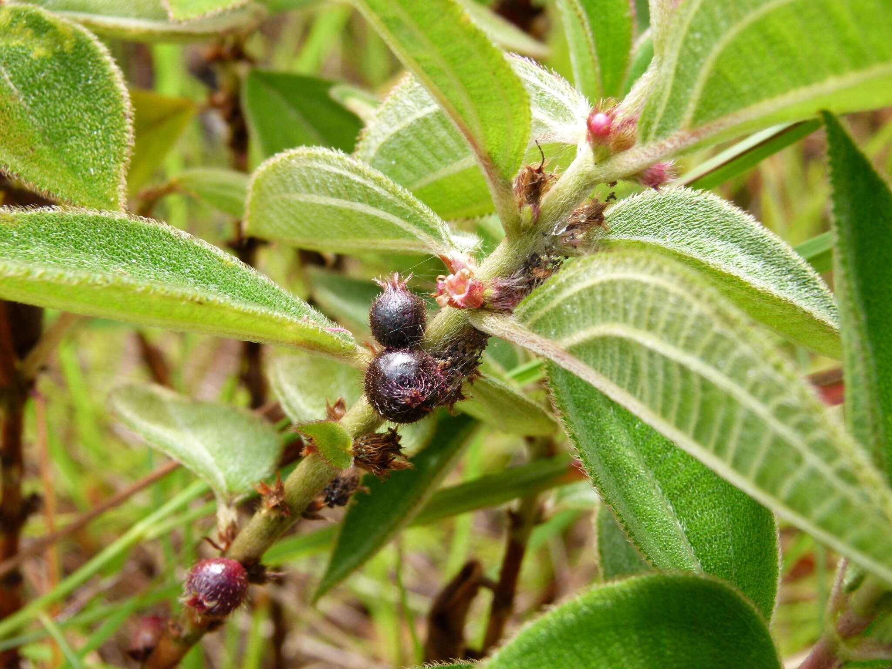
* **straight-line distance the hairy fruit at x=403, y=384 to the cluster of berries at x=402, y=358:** 3 mm
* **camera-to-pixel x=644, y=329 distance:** 97 mm
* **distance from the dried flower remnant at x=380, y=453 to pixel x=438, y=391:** 12 mm
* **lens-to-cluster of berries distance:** 114 mm
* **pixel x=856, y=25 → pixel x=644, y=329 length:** 29 mm
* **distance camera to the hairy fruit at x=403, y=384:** 112 mm
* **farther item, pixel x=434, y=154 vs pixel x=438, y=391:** Pixel x=434, y=154
